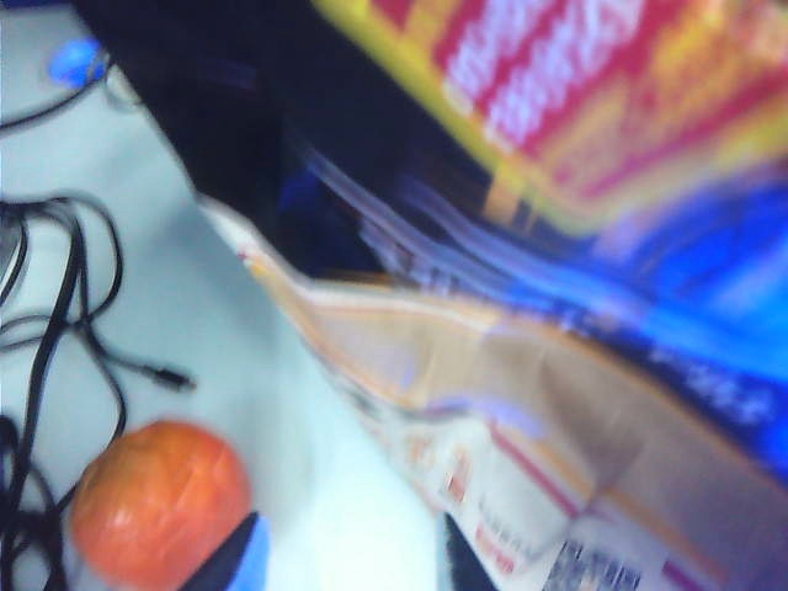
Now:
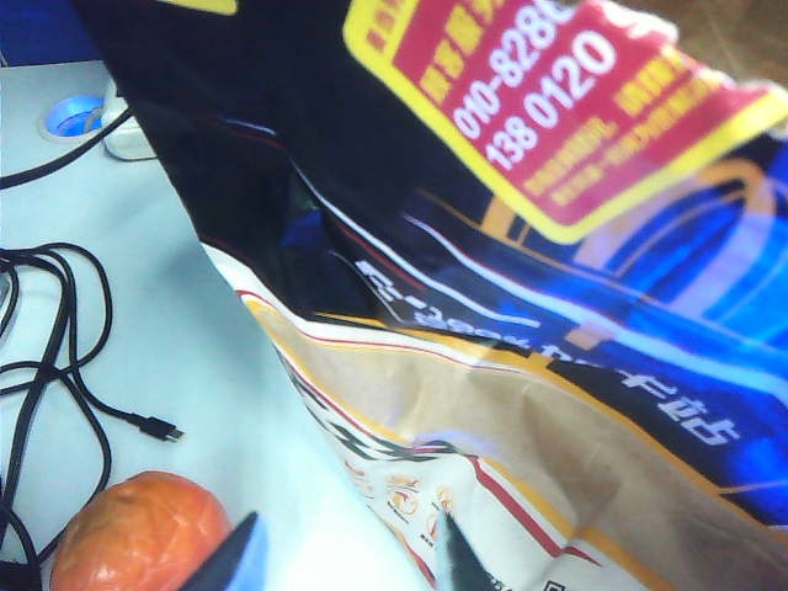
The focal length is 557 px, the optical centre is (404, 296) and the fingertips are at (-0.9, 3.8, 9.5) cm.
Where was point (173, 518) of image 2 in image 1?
[188, 467]
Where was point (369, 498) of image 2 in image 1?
[387, 454]
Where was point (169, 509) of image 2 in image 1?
[184, 458]
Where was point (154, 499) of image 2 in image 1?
[169, 449]
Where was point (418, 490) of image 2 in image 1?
[434, 449]
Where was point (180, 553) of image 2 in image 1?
[195, 501]
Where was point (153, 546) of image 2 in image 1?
[168, 493]
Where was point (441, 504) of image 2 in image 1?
[457, 463]
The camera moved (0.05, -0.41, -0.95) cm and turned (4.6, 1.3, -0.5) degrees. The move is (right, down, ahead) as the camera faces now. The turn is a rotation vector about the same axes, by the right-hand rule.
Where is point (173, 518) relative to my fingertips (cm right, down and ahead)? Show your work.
Match in image 1: (188, 467)
Lens distortion: small
Without the rotation = (188, 467) rotated by (-4.6, -1.3, 0.5) degrees = (165, 517)
Shift in x = 165 - 173 = -8 px, too small to triangulate
Depth ≈ 24.3 cm
Right of the camera = (x - centre x) × depth / focal length = (173 - 404) × 24.3 / 557 = -10.1 cm
Down from the camera = (y - centre y) × depth / focal length = (518 - 296) × 24.3 / 557 = 9.7 cm
From the fingertips = (right, down, depth) - fingertips = (-10.1, 9.7, 24.3) - (-0.9, 3.8, 9.5) = (-9.2, 5.9, 14.8) cm
Between the fingers? no
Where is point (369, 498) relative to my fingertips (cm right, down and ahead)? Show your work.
Match in image 1: (387, 454)
Lens distortion: small
Without the rotation = (387, 454) rotated by (-4.6, -1.3, 0.5) degrees = (372, 504)
Shift in y = 504 - 498 = 6 px, too small to triangulate
Depth ≈ 30.3 cm
Right of the camera = (x - centre x) × depth / focal length = (369 - 404) × 30.3 / 557 = -1.9 cm
Down from the camera = (y - centre y) × depth / focal length = (498 - 296) × 30.3 / 557 = 11.0 cm
From the fingertips = (right, down, depth) - fingertips = (-1.9, 11.0, 30.3) - (-0.9, 3.8, 9.5) = (-1.0, 7.2, 20.8) cm
Between the fingers? no
